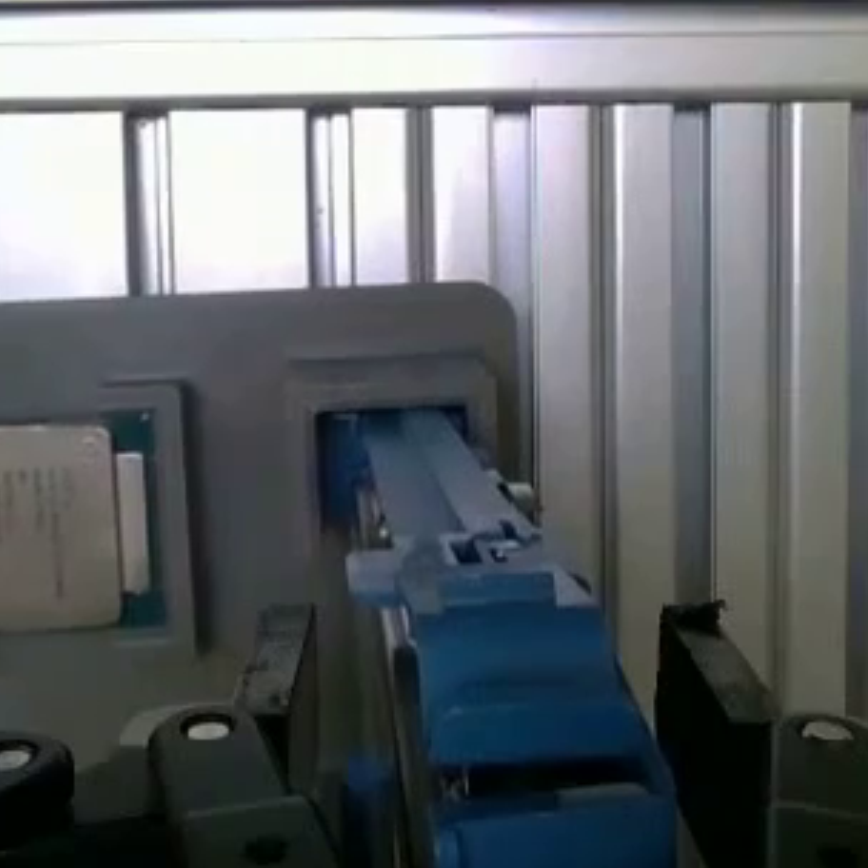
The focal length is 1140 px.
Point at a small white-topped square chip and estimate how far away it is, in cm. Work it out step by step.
Location: (24, 495)
Edge pixels: (20, 425), (28, 628)
Apparent span = √((28 − 20)² + (628 − 425)²) = 203 px
Physical span ≈ 4.2 cm
Depth = focal length × physical span / apparent span = 1140 × 4.2 / 203 = 23.6 cm
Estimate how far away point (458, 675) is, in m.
0.118
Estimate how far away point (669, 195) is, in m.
0.253
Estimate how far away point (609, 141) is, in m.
0.252
